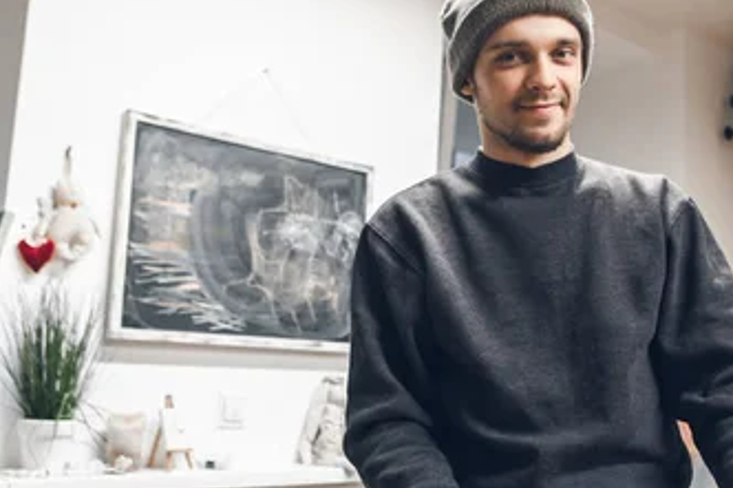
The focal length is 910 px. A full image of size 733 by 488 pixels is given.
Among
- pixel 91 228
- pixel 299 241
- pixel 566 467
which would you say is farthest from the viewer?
pixel 299 241

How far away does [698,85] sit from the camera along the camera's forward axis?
3203 mm

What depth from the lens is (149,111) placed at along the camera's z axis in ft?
6.25

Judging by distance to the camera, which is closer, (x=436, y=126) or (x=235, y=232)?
(x=235, y=232)

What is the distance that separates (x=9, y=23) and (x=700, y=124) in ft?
7.64

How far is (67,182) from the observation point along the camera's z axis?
178 cm

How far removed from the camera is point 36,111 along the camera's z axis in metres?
1.77

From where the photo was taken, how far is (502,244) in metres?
1.04

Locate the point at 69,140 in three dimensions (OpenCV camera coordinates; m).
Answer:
(-0.57, -0.20, 1.80)

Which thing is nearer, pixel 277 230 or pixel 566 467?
pixel 566 467

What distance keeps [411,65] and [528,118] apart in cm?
145

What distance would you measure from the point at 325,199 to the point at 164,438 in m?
0.68

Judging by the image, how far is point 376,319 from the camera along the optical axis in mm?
1035

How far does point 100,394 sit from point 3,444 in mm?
194

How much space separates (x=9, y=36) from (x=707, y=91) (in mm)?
2407

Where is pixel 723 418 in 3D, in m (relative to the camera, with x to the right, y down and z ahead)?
(0.37, 0.18, 0.92)

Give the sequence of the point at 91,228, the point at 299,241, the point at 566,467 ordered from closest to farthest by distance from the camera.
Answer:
the point at 566,467, the point at 91,228, the point at 299,241

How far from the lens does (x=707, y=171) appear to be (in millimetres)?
3185

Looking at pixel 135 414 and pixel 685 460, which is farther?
pixel 135 414

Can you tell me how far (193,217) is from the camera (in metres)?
1.95

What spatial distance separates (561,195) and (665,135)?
90.0 inches

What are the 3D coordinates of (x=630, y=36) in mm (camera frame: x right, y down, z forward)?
(909, -715, 3063)

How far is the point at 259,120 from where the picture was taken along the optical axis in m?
2.08
